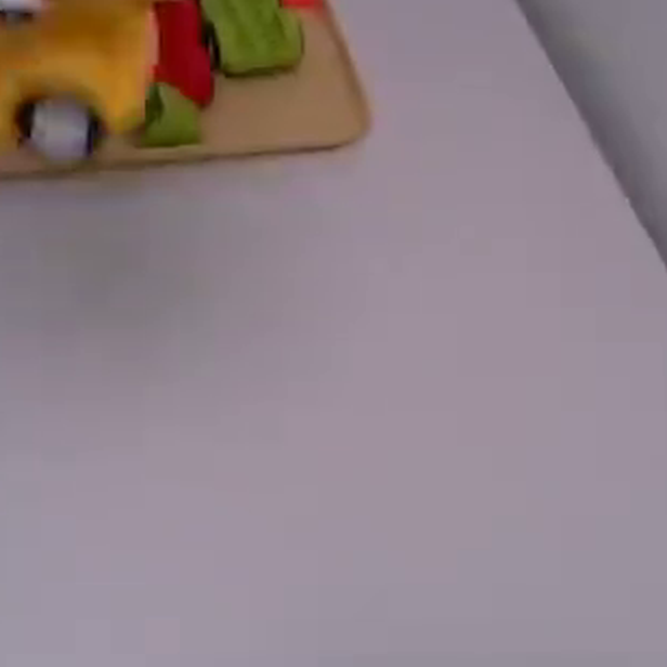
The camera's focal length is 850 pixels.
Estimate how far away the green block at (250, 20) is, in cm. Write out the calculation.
Actual size ≈ 5.3 cm
Edge pixels: (214, 32), (287, 10)
Apparent size = √((287 - 214)² + (32 - 10)²) = 76 px
Depth = focal length × actual size / apparent size = 850 × 5.3 / 76 = 59.3 cm
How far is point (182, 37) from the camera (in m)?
0.542
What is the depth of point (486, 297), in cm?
48.6
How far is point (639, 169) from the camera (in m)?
0.573
